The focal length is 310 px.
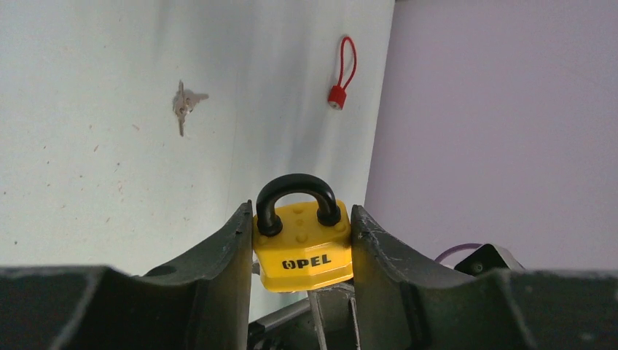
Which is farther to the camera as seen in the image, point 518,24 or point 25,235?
point 518,24

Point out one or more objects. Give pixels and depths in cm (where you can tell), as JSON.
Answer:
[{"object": "red cable lock", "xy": [341, 73]}, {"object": "yellow padlock", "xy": [302, 253], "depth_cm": 13.4}]

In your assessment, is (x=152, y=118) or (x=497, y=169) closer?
(x=152, y=118)

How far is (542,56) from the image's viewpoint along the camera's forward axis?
623 mm

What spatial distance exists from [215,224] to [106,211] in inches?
4.93

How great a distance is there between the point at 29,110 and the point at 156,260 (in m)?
0.167

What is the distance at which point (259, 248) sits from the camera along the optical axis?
0.436 ft

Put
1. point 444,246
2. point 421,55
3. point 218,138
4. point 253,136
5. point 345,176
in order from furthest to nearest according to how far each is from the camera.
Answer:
point 421,55, point 444,246, point 345,176, point 253,136, point 218,138

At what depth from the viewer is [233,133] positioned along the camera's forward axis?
375 mm

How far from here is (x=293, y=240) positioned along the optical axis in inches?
5.27

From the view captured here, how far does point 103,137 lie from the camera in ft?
0.841

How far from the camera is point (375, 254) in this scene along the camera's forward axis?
0.093m

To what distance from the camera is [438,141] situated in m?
0.714

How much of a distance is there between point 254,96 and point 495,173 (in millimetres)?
530

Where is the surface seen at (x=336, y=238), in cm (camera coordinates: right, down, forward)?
(1.1, 2.7, 13.5)

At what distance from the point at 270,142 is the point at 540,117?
1.799 feet

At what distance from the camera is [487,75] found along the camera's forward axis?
673mm

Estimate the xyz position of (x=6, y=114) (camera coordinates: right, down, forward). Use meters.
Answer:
(-0.202, -0.041, 0.206)
